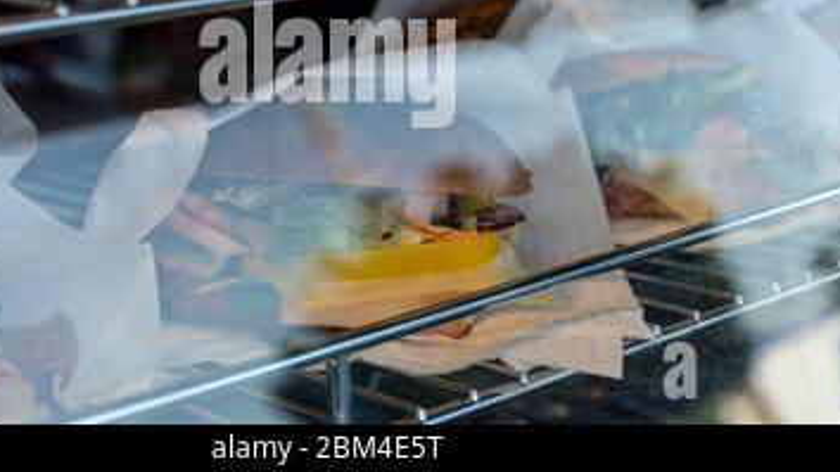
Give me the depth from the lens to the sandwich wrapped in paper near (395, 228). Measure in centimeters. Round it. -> 109 cm
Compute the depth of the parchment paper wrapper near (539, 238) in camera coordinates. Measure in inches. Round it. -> 45 in
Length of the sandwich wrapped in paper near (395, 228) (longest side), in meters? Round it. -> 0.19 m
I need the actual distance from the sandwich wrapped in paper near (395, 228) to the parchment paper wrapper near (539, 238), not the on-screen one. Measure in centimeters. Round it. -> 9 cm
